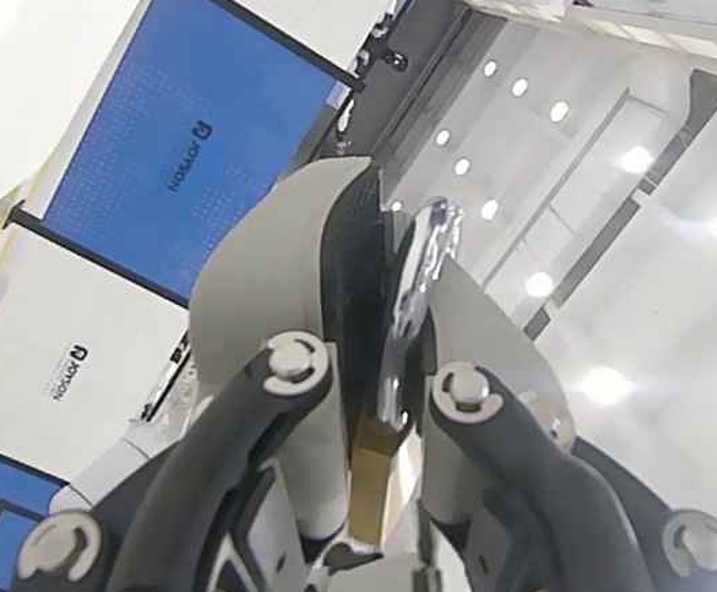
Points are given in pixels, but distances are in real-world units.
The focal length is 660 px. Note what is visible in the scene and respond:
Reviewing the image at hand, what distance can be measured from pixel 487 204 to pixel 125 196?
6.990m

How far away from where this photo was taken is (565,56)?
30.437ft

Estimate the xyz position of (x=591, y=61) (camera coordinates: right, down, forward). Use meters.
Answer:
(3.373, -3.379, 8.955)

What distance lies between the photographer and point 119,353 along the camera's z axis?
4.294 m

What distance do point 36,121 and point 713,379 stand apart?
8.040 m

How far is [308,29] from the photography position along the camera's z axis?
3.202 meters

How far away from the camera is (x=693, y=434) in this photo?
7.274 metres

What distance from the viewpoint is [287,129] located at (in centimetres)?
345.9

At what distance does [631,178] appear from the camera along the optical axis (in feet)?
27.489

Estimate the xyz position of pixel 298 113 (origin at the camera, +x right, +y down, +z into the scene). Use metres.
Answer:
(-0.320, -0.971, 3.413)

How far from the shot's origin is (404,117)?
34.924ft

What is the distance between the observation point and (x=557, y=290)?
8904 millimetres

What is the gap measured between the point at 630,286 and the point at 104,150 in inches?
259.18

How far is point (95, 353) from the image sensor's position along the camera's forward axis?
4292 millimetres

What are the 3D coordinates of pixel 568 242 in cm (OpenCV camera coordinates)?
(289.5, -72.7, 881.7)
